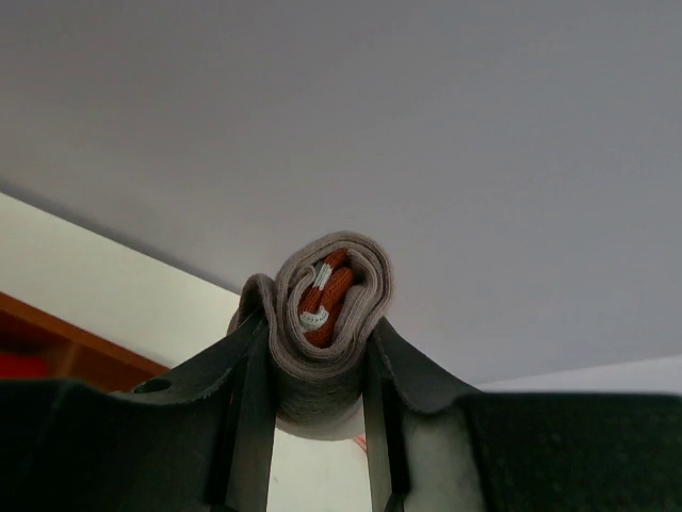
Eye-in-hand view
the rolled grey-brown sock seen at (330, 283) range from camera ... 13 cm
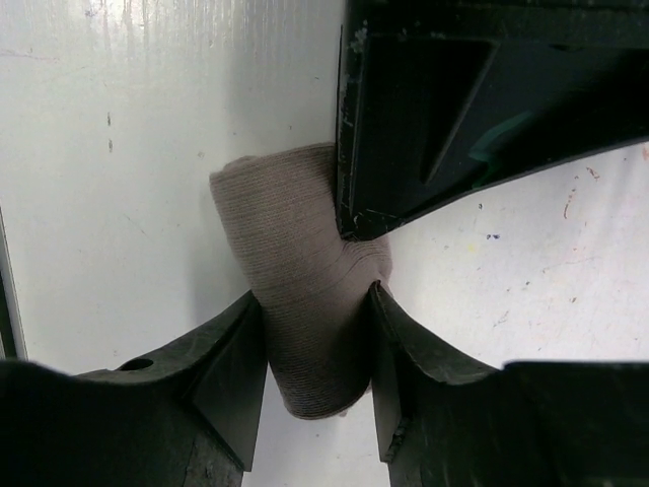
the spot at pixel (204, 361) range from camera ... 8 cm
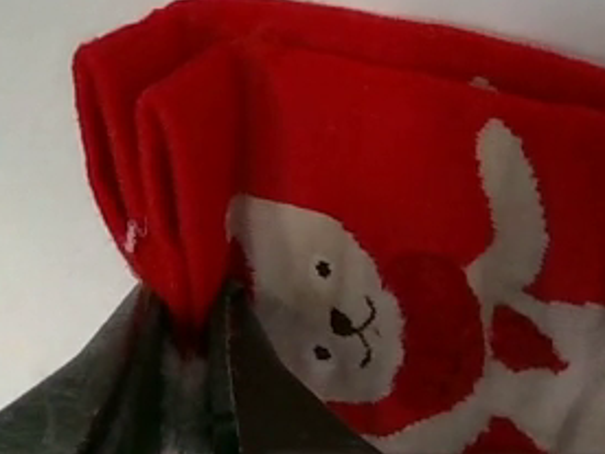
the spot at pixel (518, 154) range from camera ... 11 cm
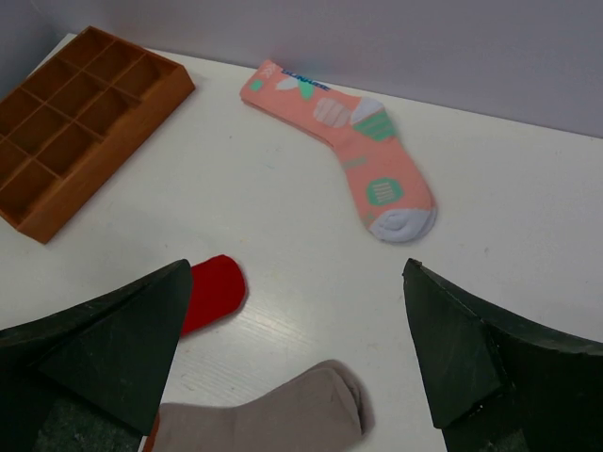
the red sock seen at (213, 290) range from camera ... 46 cm
